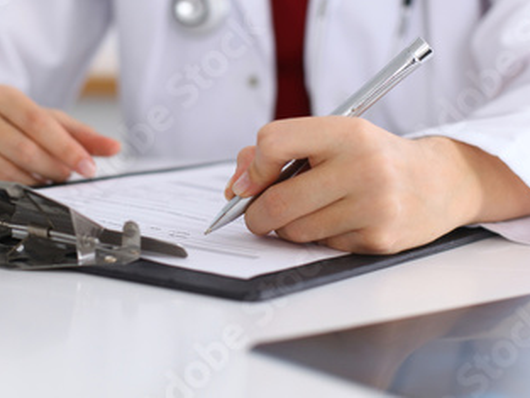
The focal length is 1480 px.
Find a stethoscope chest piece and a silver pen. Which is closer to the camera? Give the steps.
Stethoscope chest piece: pixel (200, 9), depth ≈ 108.6 cm
Silver pen: pixel (346, 110), depth ≈ 69.1 cm
Comparison: 69.1 < 108.6
Closer: silver pen
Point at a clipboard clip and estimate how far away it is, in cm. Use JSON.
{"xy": [55, 232], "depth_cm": 66.1}
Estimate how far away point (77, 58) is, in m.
1.197
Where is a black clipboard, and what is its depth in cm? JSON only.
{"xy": [176, 273], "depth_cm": 62.3}
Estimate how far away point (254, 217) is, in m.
0.683
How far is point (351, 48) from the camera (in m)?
1.073
